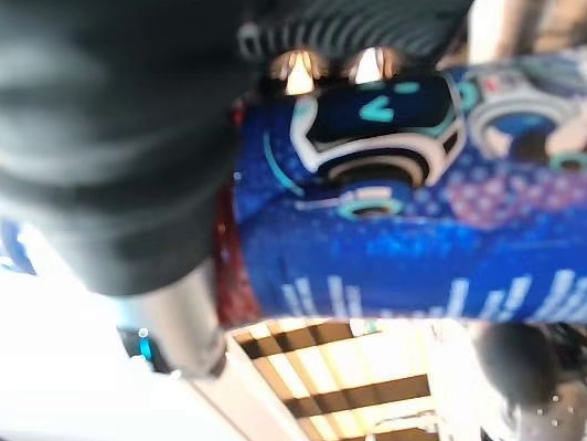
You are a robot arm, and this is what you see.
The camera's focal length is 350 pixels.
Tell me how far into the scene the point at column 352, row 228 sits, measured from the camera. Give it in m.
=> Seen from the camera, the point at column 352, row 228 lies at a depth of 0.111 m.
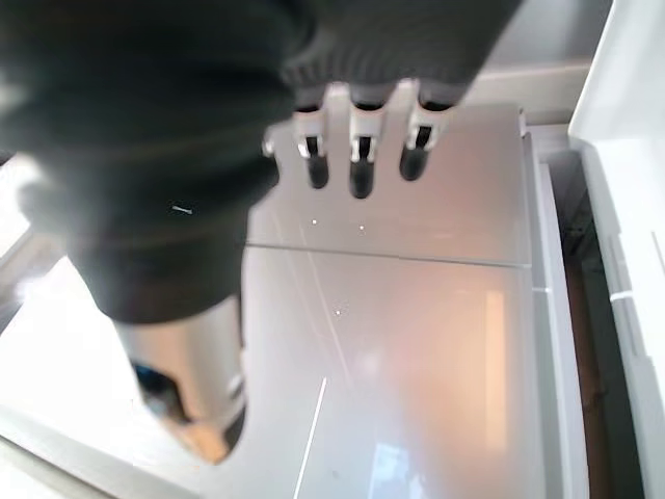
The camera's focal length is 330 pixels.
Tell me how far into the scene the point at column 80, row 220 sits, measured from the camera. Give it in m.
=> Seen from the camera, the point at column 80, row 220 lies at a depth of 0.056 m.
